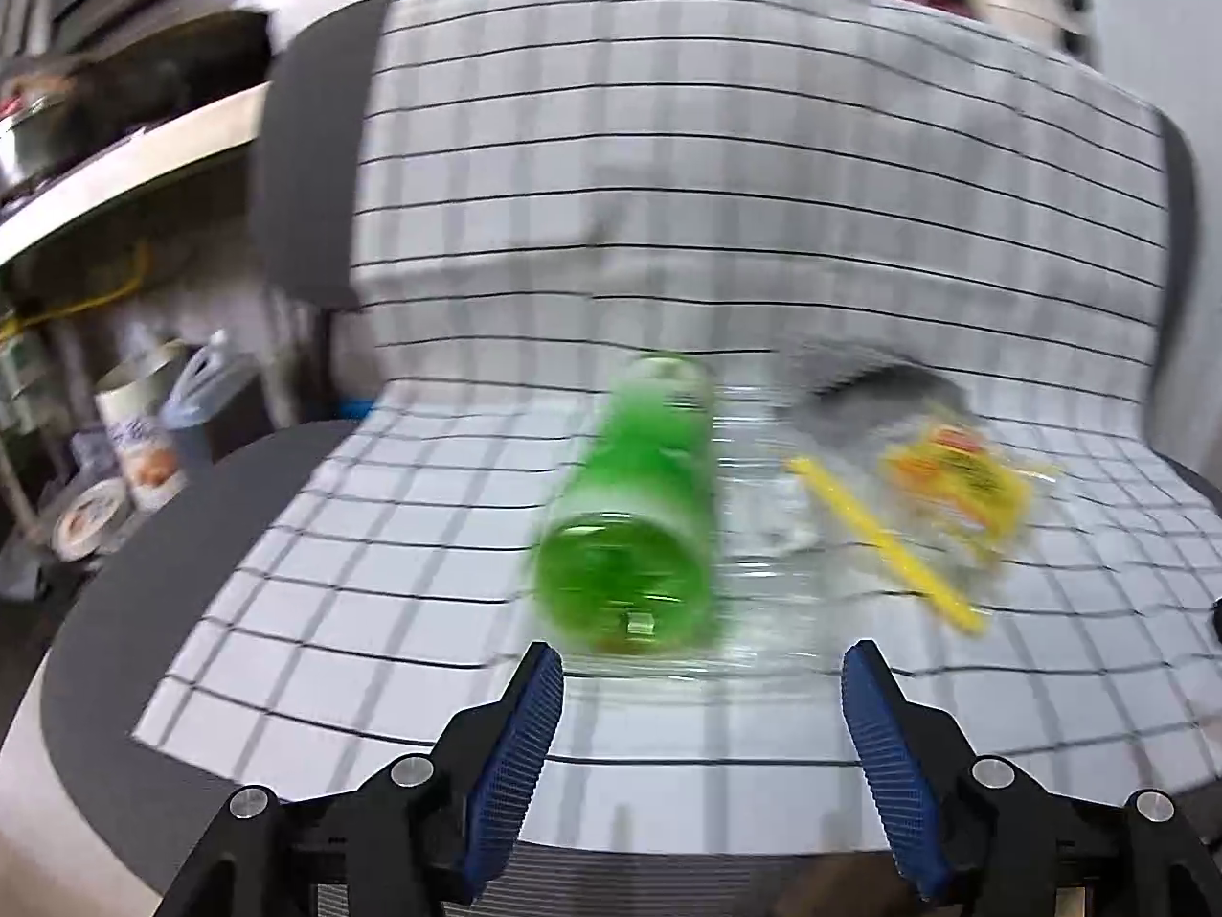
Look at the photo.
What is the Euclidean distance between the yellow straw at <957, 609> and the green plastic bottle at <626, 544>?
14.4 centimetres
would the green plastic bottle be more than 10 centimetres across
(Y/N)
N
